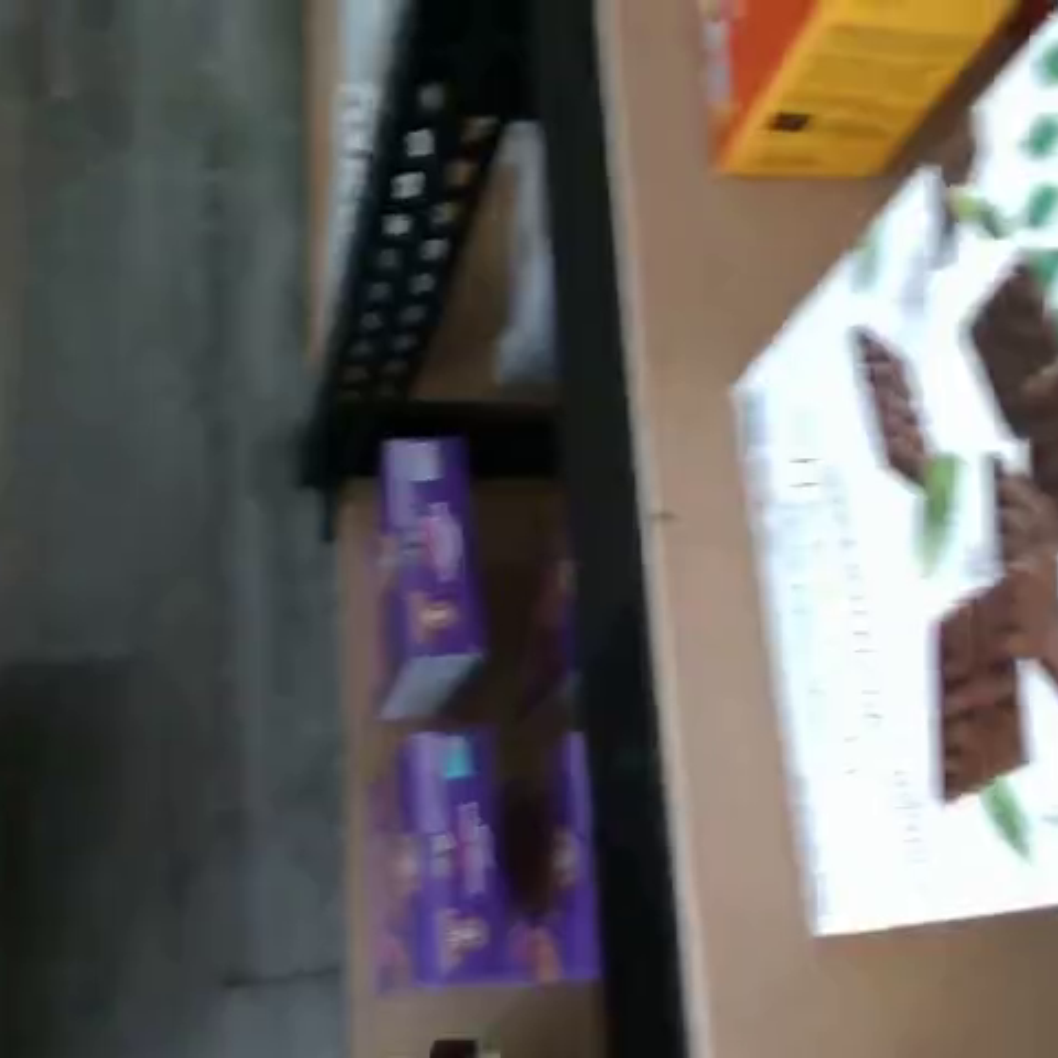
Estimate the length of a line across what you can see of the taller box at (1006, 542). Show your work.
Physical size ≈ 15.0 cm
Opposite edges: (1006, 71), (1006, 909)
Size in the image = 909 - 71 = 838 px
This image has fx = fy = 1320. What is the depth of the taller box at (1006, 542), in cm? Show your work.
Depth = focal length × physical size / size in the image = 1320 × 15.0 / 838 = 23.6 cm
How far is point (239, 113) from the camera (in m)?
1.186
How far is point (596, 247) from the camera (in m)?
0.391
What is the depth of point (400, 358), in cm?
87.0
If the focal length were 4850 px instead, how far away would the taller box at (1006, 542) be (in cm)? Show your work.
Depth = focal length × physical size / size in the image = 4850 × 15.0 / 838 = 86.8 cm
